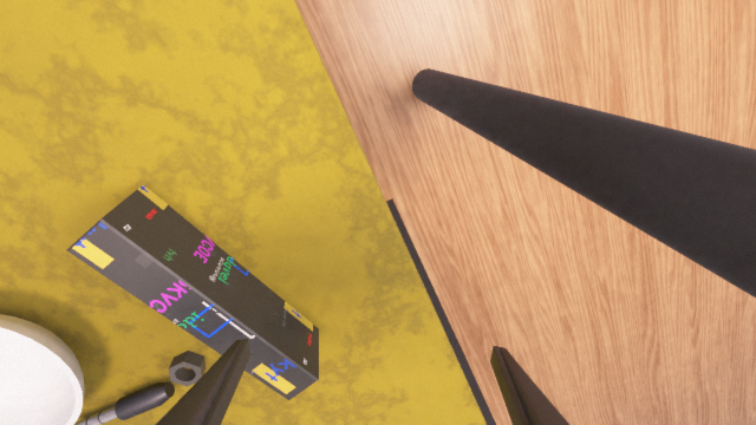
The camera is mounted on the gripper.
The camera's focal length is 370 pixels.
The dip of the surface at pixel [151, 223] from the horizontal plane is 90 deg.
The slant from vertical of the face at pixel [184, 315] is 90 deg.
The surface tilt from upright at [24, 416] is 39 deg.
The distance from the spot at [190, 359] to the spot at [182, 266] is 3.1 inches.
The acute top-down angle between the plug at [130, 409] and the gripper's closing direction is 24 deg.
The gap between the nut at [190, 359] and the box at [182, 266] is 1.5 inches.
